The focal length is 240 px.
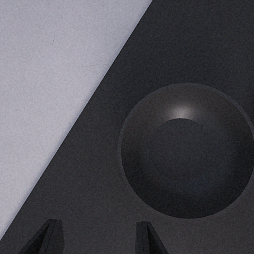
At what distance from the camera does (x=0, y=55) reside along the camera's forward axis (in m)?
0.247

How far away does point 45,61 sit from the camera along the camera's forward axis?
0.244 m

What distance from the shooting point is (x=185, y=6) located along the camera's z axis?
23.5 cm

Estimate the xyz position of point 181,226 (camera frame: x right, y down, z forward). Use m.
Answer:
(0.051, 0.094, 0.228)

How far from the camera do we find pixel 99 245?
231mm

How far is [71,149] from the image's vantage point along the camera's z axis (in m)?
0.236

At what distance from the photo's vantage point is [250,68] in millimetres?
229

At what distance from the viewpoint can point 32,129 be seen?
0.242 m

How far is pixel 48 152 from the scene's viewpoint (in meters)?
0.240

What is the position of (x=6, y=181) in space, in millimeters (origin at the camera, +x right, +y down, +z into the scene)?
(-122, 55, 241)

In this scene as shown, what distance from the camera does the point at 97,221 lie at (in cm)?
23.2

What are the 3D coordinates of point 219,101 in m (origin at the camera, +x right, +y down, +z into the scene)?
(0.078, -0.022, 0.203)
